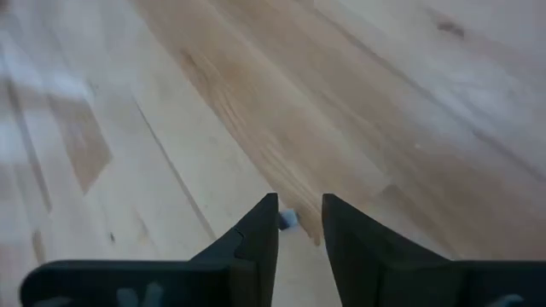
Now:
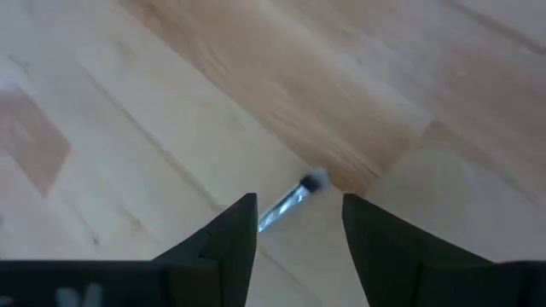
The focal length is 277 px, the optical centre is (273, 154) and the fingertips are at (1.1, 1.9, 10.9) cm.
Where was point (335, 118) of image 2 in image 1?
[312, 168]
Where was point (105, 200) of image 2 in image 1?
[127, 207]
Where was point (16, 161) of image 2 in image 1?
[70, 160]
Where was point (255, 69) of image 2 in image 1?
[258, 119]
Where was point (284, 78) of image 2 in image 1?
[279, 130]
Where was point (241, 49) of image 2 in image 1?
[250, 101]
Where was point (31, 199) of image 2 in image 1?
[74, 196]
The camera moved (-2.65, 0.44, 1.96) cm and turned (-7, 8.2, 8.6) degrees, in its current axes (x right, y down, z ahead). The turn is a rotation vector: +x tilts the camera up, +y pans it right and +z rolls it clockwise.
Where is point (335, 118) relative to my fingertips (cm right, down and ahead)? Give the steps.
Same point in image 1: (312, 168)
Lens distortion: small
With the camera's turn undone = (312, 168) rotated by (7, -8.2, -8.6) degrees = (271, 131)
Shift in x = 271 - 335 = -64 px
Pixels from centre = 271 - 273 = -2 px
Depth = (focal length * move right - pixels from centre * move ahead) / shift = (277 * (-2.65) - (-2) * 1.96) / (-64) = (-734.05 - (-3.92)) / (-64) = -730.13 / (-64) = 11.4 cm
Right of the camera = (x - centre x) * depth / focal length = (335 - 273) * 11.4 / 277 = 2.6 cm
Down from the camera = (y - centre y) * depth / focal length = (118 - 154) * 11.4 / 277 = -1.5 cm
From the fingertips = (right, down, depth) - fingertips = (2.6, -1.5, 11.4) - (1.1, 1.9, 10.9) = (1.5, -3.4, 0.5) cm
Is that point where the fingertips would close? no
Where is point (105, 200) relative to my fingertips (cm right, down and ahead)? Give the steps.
Same point in image 1: (127, 207)
Lens distortion: small
With the camera's turn undone = (127, 207) rotated by (7, -8.2, -8.6) degrees = (84, 201)
Shift in x = 84 - 105 = -21 px
Pixels from centre = 84 - 273 = -189 px
Depth = (focal length * move right - pixels from centre * move ahead) / shift = (277 * (-2.65) - (-189) * 1.96) / (-21) = (-734.05 - (-370.44)) / (-21) = -363.61 / (-21) = 17.3 cm
Right of the camera: about -10.6 cm
Down from the camera: about 3.0 cm
From the fingertips = (right, down, depth) - fingertips = (-10.6, 3.0, 17.3) - (1.1, 1.9, 10.9) = (-11.7, 1.1, 6.4) cm
Is that point where the fingertips would close? no
